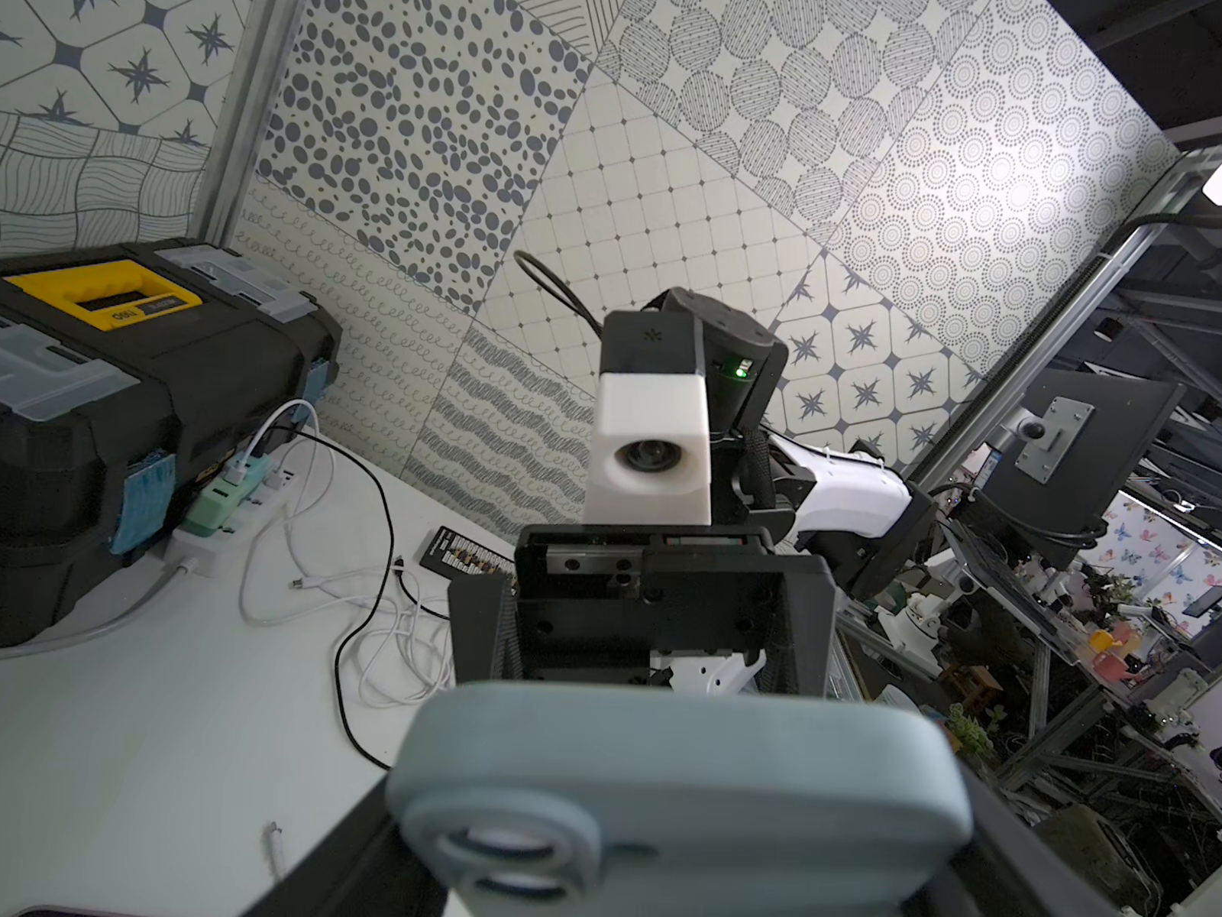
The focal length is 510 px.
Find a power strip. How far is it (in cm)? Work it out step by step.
Location: (211, 552)
Edge pixels: (178, 563), (294, 495)
Apparent size = √((294 - 178)² + (563 - 495)²) = 134 px
Actual size ≈ 14.0 cm
Depth = focal length × actual size / apparent size = 510 × 14.0 / 134 = 53.3 cm
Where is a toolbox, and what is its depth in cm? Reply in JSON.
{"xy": [125, 354], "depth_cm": 41.8}
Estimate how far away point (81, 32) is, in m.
0.47
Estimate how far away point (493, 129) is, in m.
0.66
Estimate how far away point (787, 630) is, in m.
0.18
